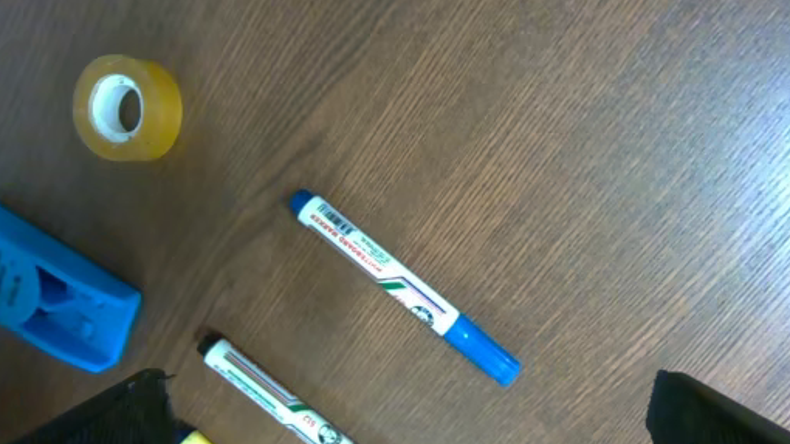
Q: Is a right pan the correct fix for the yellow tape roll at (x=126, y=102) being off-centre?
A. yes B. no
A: B
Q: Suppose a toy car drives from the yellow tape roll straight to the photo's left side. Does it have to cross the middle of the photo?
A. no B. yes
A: A
